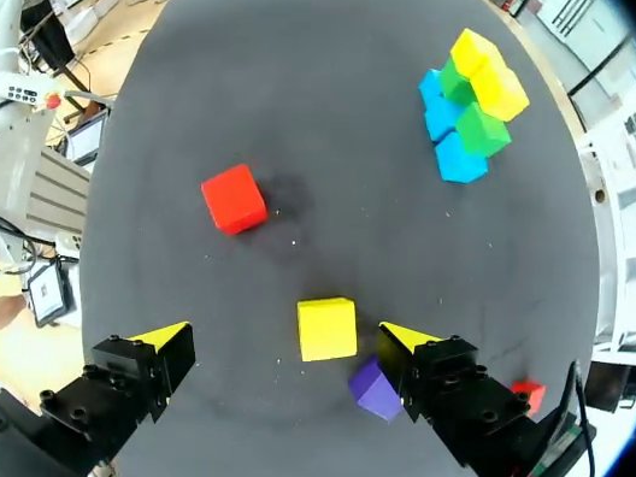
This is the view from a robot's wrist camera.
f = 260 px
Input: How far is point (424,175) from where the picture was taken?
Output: 18.5 cm
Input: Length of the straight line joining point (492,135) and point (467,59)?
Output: 6.0 cm
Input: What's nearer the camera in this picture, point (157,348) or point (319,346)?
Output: point (157,348)
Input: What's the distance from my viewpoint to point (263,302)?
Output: 15.8 cm
